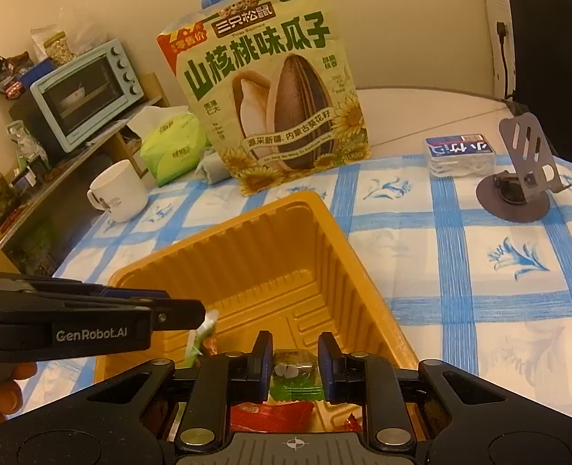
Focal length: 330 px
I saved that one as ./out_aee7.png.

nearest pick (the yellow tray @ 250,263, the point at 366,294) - The point at 366,294
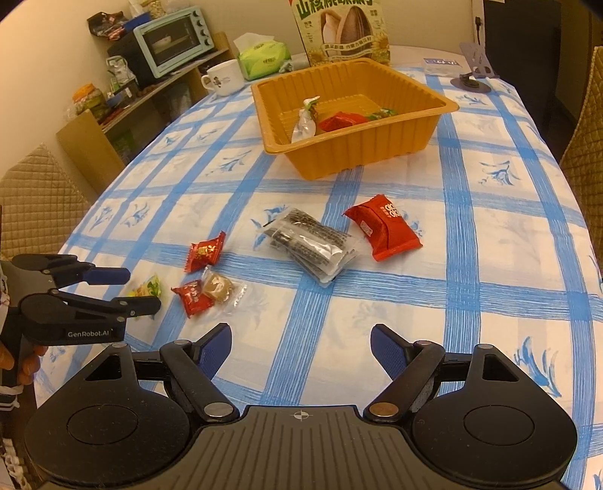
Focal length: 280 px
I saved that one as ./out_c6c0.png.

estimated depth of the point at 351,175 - 301 millimeters
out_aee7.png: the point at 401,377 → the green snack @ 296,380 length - 50 millimeters
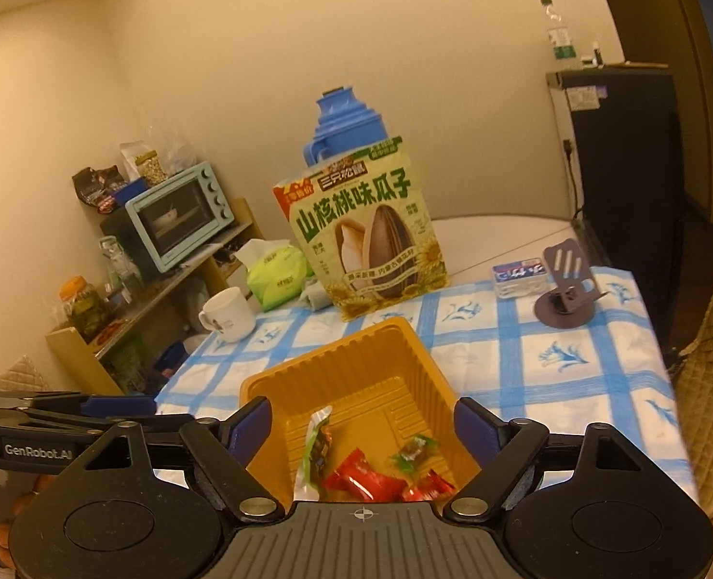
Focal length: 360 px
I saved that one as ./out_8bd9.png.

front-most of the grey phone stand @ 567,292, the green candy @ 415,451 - The green candy
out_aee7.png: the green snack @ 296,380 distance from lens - 121 millimeters
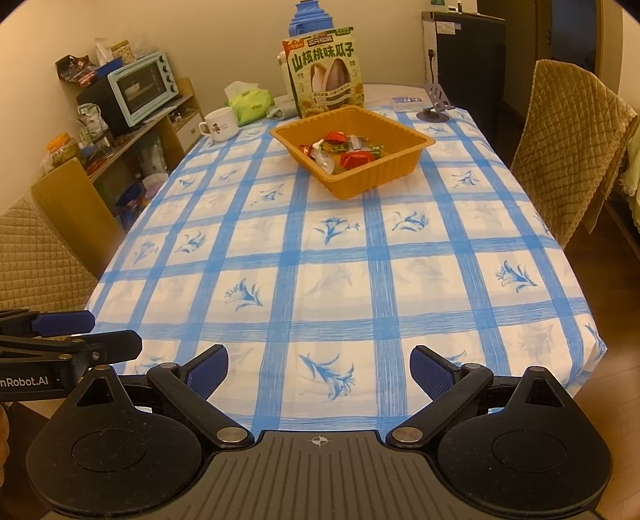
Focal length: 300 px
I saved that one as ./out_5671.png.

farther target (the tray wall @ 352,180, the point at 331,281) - The tray wall @ 352,180
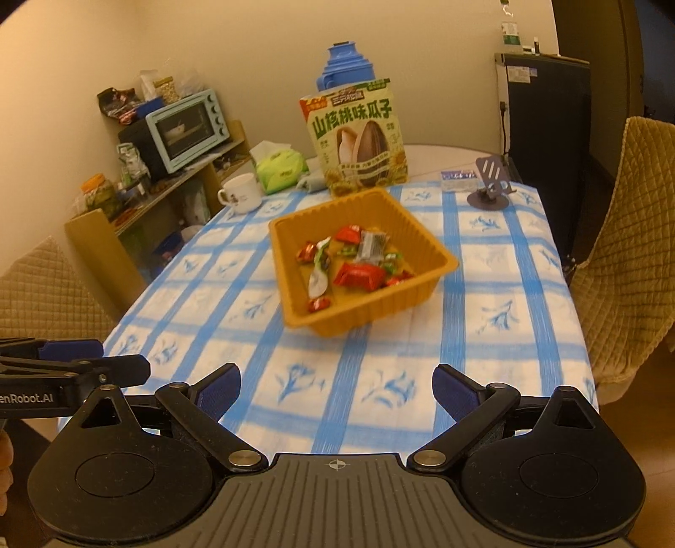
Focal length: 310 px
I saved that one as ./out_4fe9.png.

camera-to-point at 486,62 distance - 878 millimeters
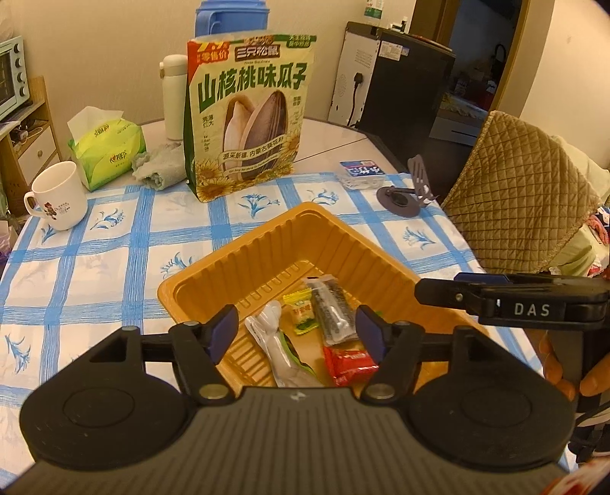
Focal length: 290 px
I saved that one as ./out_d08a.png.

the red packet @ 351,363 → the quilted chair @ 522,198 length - 728 millimeters
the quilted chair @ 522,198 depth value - 610 millimeters
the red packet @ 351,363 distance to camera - 247 millimeters
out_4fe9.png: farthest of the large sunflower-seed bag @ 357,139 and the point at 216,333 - The large sunflower-seed bag @ 357,139
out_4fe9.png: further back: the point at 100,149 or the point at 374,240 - The point at 100,149
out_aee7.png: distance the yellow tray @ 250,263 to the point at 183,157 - 345 millimeters
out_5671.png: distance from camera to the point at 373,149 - 546 millimeters
